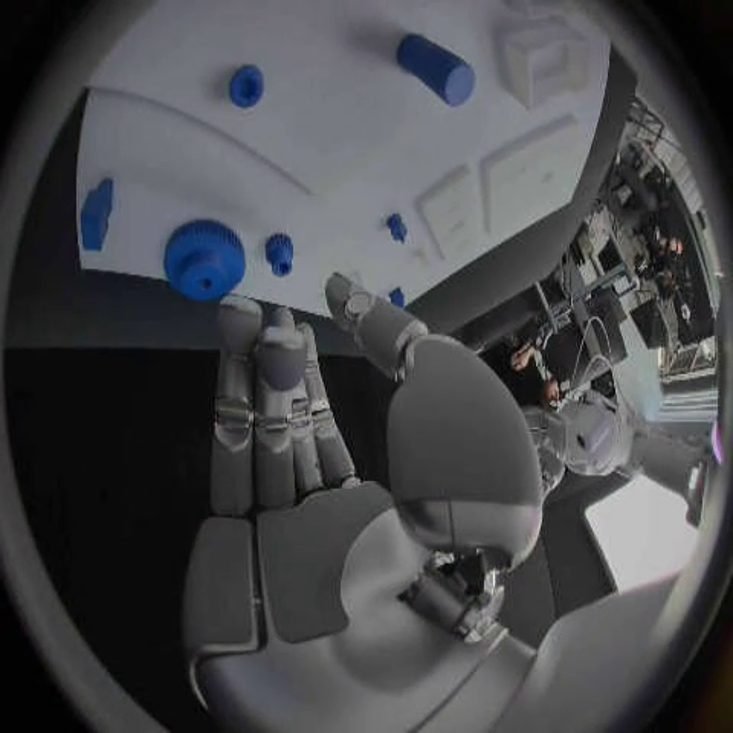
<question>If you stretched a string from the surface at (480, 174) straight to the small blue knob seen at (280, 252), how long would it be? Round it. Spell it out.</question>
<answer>seventeen centimetres</answer>
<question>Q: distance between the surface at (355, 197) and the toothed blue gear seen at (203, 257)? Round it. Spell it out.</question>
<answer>eleven centimetres</answer>
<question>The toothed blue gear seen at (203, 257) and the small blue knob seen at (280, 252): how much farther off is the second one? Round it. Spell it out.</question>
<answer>three centimetres</answer>
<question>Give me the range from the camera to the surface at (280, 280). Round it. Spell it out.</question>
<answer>eighteen centimetres</answer>
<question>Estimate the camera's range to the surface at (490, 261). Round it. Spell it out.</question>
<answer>thirty centimetres</answer>
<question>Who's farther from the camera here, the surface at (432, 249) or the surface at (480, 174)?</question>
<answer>the surface at (432, 249)</answer>
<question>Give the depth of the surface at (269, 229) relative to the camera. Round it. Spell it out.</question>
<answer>thirteen centimetres</answer>
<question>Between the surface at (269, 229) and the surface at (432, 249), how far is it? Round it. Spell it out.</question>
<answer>eighteen centimetres</answer>
